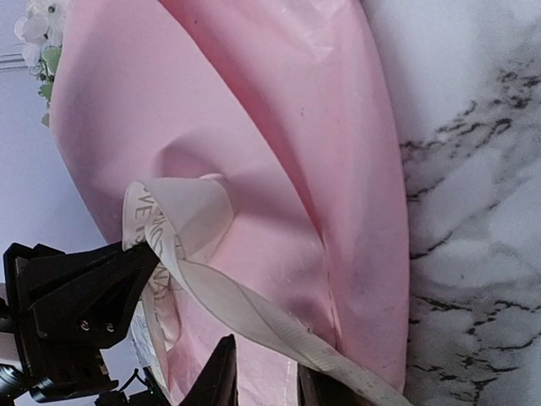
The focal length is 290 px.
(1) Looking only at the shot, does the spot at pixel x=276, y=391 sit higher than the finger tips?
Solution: no
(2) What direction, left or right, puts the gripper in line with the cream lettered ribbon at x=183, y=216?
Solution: left
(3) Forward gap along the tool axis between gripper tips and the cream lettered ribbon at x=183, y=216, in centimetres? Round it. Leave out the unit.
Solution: 3
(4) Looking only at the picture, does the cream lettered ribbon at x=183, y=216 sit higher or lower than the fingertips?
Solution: higher
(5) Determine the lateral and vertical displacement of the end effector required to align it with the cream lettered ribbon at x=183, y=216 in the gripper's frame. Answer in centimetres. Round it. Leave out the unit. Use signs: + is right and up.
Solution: (-3, 4)
